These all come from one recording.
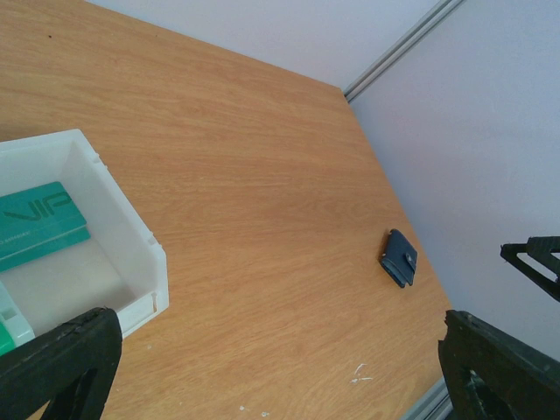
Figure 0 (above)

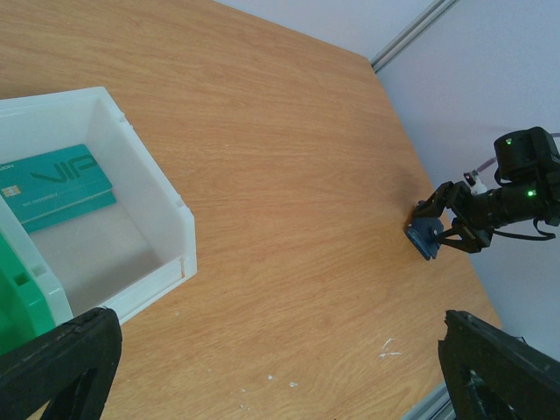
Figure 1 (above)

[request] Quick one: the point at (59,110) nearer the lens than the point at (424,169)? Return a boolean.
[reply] True
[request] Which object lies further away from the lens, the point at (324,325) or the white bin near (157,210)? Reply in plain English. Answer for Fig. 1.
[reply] Of the point at (324,325) and the white bin near (157,210), the more remote from the camera is the point at (324,325).
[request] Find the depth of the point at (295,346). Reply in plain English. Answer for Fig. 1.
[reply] The point at (295,346) lies at roughly 39 centimetres from the camera.
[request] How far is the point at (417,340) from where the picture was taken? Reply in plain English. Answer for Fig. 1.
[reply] The point at (417,340) has a depth from the camera of 52 centimetres.
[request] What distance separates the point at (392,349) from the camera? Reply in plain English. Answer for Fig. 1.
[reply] Looking through the camera, the point at (392,349) is about 47 centimetres away.
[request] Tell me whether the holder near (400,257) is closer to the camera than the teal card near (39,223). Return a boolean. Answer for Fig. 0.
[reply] False
